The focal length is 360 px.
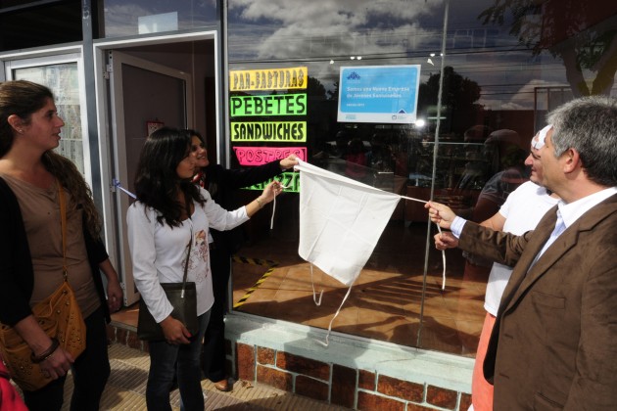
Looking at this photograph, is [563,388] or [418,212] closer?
[563,388]

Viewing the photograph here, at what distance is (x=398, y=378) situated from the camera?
2547 millimetres

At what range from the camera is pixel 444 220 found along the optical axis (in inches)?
77.7

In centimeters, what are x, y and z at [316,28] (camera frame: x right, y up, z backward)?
(7, 156, -316)

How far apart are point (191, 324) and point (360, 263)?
43.6 inches

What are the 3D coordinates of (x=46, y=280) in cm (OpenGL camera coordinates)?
(-126, -36, -172)

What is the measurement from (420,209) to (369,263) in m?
1.22

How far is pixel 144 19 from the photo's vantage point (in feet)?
10.2

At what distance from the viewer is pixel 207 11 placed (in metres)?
2.91

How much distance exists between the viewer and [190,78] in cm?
466

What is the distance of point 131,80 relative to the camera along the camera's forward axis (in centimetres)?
374

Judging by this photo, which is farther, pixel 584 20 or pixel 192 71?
pixel 192 71

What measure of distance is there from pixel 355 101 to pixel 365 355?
1978 millimetres

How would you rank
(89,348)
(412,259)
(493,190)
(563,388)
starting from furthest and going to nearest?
(412,259)
(493,190)
(89,348)
(563,388)

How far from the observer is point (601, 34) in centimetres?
331

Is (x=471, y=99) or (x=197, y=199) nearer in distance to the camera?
(x=197, y=199)

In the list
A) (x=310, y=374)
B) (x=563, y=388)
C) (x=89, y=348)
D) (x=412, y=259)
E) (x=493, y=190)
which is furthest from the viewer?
(x=412, y=259)

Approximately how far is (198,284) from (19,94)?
1.26m

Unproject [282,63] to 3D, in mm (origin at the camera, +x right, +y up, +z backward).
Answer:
(-219, 1203, -3029)

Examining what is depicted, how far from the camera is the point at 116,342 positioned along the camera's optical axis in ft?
11.5

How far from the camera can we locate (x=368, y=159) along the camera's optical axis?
3189 mm

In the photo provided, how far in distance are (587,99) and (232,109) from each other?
2.45m

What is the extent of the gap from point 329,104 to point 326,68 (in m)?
0.30
